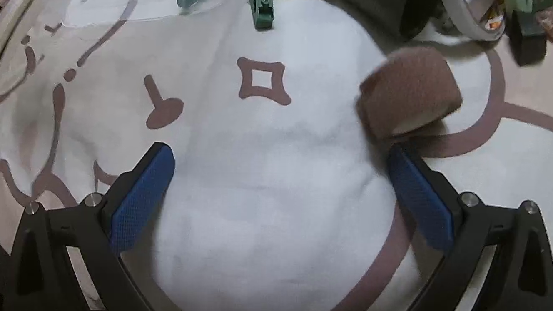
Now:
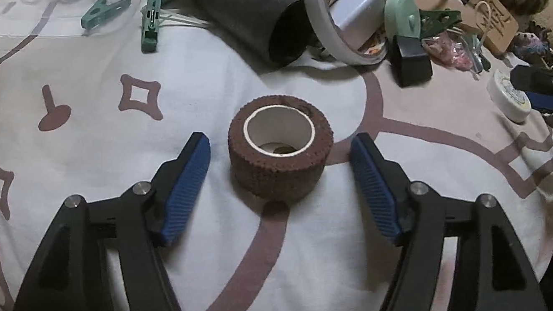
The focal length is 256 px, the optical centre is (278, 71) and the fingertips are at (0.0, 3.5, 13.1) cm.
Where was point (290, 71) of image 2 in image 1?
[418, 46]
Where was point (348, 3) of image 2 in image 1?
out of view
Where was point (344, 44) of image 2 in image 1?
[472, 18]
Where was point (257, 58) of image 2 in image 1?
[383, 31]
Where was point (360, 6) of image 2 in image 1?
out of view
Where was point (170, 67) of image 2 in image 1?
[291, 44]
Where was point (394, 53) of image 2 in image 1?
[513, 28]
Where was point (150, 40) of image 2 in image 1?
[265, 16]
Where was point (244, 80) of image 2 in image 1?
[373, 56]
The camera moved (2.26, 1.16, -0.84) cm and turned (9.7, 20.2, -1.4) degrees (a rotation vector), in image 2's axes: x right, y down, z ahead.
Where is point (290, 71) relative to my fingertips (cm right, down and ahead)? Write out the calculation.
Same point in image 1: (418, 46)
Lens distortion: too large to triangulate
Depth ~ 15.8 cm
Right of the camera = (x - centre x) * depth / focal length = (290 - 278) * 15.8 / 256 = 0.7 cm
Down from the camera = (y - centre y) * depth / focal length = (71 - 71) * 15.8 / 256 = 0.0 cm
Offset = (right, down, depth) - fingertips = (0.7, 0.0, 15.8) - (0.0, 3.5, 13.1) = (0.7, -3.5, 2.7) cm
Between the fingers? no
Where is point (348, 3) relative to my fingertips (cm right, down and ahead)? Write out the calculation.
Same point in image 1: out of view, so can't triangulate
Depth ~ 16.5 cm
Right of the camera ~ 4.8 cm
Down from the camera ~ -4.6 cm
Offset = (right, down, depth) - fingertips = (4.8, -4.6, 16.5) - (0.0, 3.5, 13.1) = (4.8, -8.1, 3.4) cm
Between the fingers? no
